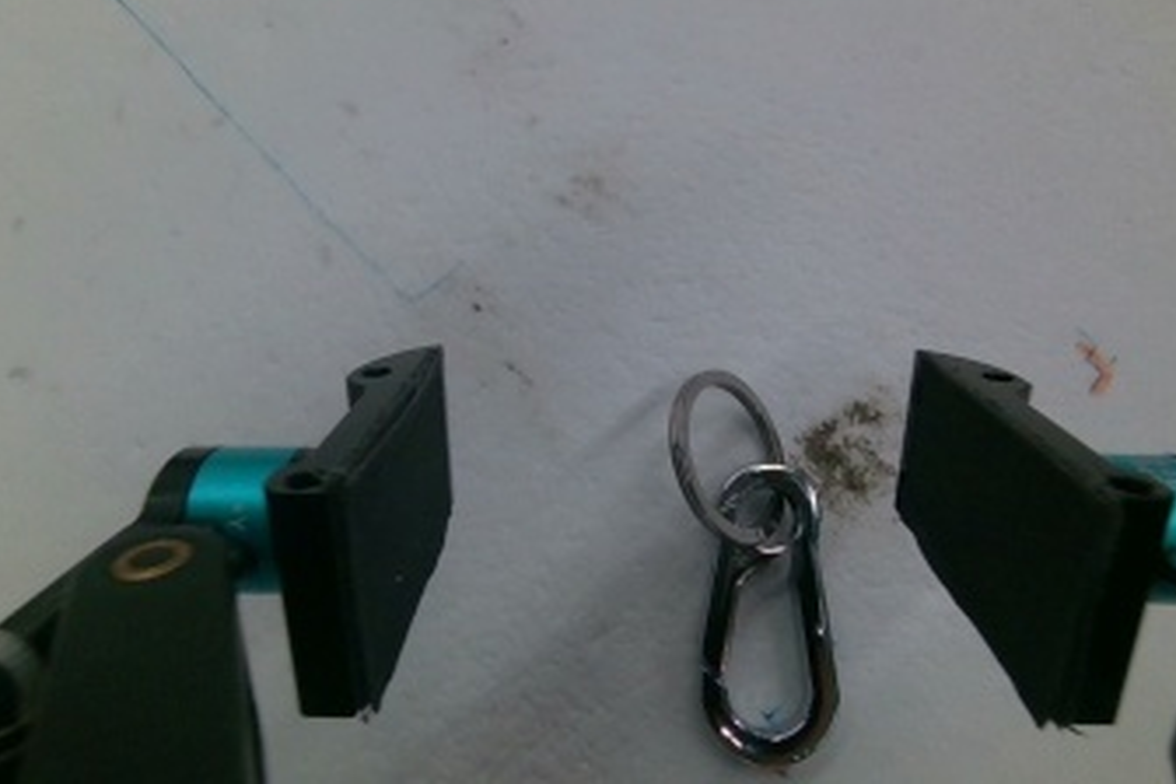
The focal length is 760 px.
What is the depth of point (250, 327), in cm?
14.7
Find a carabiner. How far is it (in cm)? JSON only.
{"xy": [778, 747], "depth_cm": 12.8}
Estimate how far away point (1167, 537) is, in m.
0.073
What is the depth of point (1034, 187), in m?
0.164
